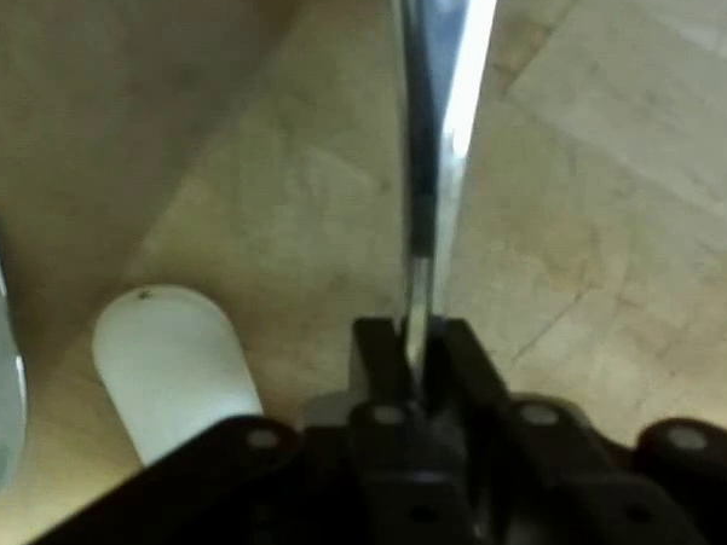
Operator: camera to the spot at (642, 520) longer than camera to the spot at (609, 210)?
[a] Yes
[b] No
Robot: b
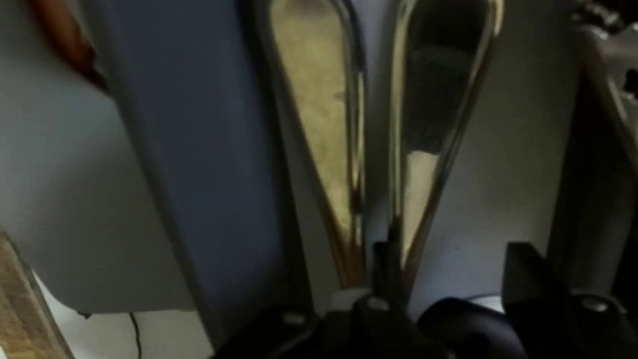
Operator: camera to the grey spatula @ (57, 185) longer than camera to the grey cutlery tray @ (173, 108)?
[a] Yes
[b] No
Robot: a
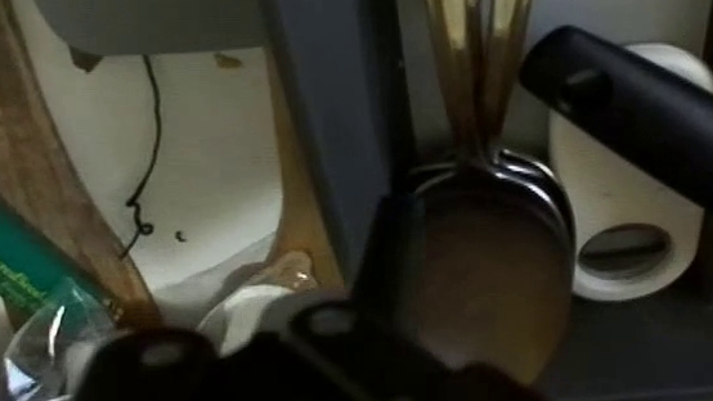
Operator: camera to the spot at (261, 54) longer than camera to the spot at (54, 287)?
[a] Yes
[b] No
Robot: b
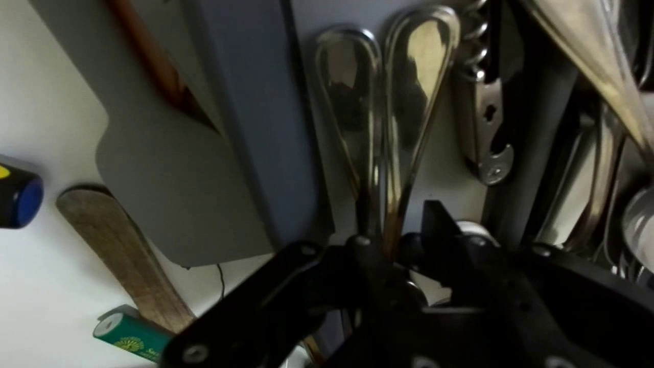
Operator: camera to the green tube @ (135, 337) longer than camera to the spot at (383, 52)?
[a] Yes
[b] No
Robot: a
